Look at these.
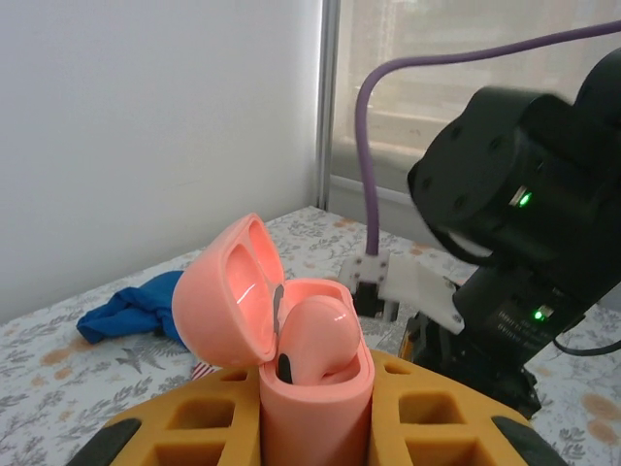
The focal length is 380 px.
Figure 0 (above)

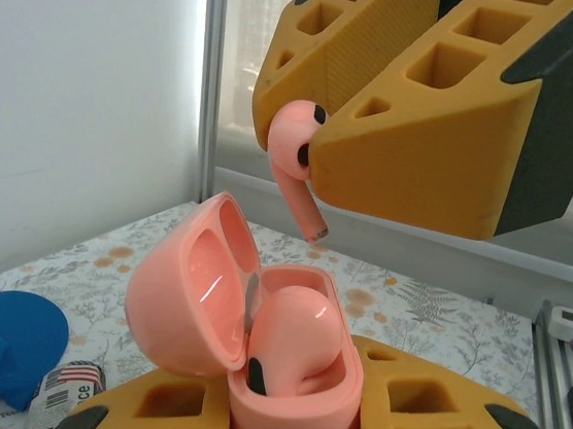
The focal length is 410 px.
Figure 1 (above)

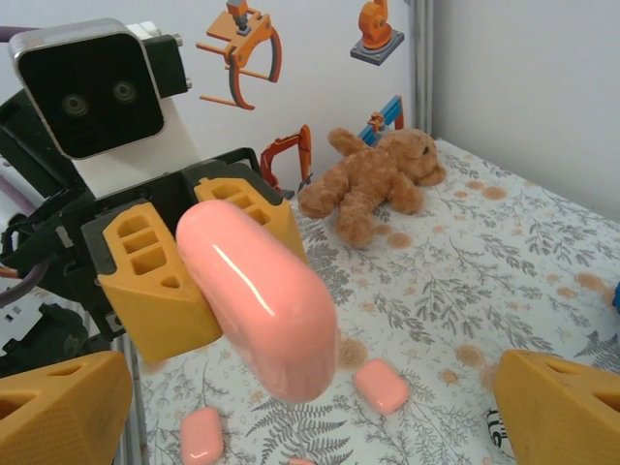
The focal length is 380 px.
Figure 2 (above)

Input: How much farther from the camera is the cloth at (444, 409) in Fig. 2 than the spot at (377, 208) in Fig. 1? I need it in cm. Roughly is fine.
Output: 32 centimeters.
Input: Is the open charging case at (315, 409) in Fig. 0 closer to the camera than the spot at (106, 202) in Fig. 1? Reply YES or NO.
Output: YES.
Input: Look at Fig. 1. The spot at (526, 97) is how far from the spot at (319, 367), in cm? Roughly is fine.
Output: 5 centimeters.
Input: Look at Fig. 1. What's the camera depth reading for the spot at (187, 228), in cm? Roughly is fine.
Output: 7 centimeters.
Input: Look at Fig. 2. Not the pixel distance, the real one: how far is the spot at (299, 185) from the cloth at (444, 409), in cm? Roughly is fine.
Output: 57 centimeters.
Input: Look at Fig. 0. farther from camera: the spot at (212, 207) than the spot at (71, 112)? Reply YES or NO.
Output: YES.
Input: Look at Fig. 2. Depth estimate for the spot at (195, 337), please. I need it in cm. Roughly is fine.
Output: 12 centimeters.
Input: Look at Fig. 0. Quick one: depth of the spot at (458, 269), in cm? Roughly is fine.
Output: 74 centimeters.
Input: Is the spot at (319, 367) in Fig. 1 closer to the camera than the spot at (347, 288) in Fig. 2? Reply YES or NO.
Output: YES.
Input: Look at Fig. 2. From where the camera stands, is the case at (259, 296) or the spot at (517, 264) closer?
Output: The case at (259, 296).
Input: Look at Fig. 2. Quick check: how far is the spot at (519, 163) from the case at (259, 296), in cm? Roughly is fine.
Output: 79 centimeters.
